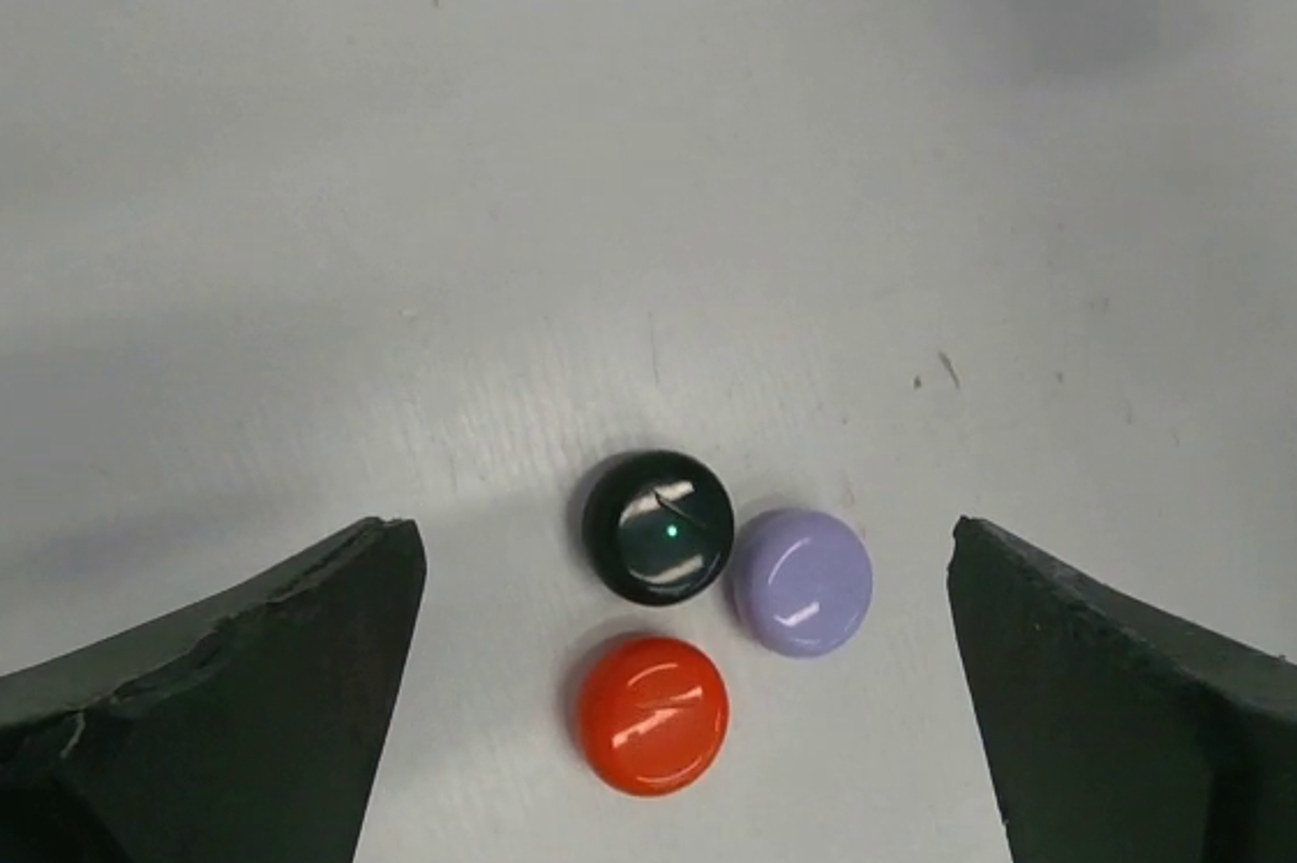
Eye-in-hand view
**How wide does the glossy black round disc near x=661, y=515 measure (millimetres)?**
Around 47mm across.

